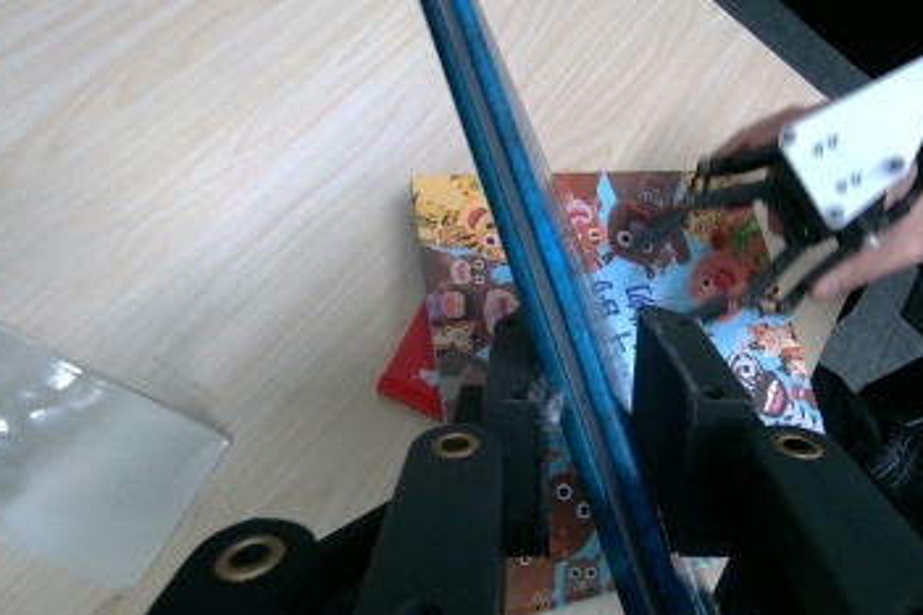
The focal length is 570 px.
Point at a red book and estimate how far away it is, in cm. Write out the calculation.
Pixel: (408, 371)
Edge pixels: (387, 367), (434, 361)
Apparent span = √((434 - 387)² + (367 - 361)²) = 47 px
Physical span ≈ 2.8 cm
Distance = focal length × physical span / apparent span = 570 × 2.8 / 47 = 34.0 cm
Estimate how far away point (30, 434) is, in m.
0.288
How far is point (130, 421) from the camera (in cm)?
30.3
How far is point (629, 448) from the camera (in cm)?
8.3
